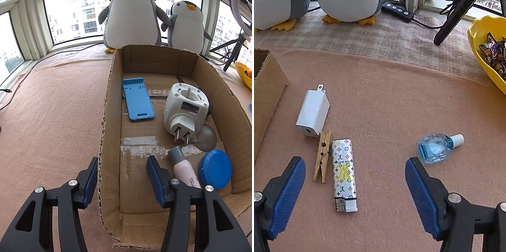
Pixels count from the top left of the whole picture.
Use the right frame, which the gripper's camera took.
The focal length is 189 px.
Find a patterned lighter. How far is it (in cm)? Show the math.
Position in the image: (343, 174)
Endpoints: (332, 176), (354, 175)
Span in pixels = sqrt((354 - 332)**2 + (176 - 175)**2) = 22 px
True span ~ 2.4 cm
Distance = focal length * true span / span in pixels = 189 * 2.4 / 22 = 20.6 cm
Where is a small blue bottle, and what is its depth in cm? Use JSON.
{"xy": [438, 148], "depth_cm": 18.8}
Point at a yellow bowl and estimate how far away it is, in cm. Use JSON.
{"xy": [491, 70], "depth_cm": 18.8}
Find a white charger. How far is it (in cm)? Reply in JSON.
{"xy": [312, 113], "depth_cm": 20.7}
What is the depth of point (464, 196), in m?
0.170
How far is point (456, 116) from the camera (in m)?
0.219
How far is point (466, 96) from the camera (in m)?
0.231
